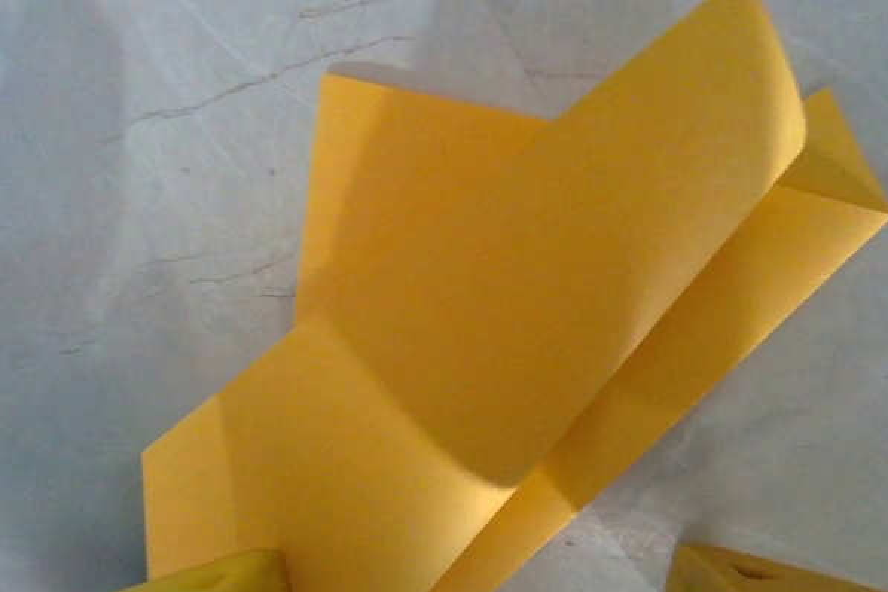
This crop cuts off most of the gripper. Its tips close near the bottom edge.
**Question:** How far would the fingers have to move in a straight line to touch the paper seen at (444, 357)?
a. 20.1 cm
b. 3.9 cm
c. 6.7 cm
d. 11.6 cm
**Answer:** b

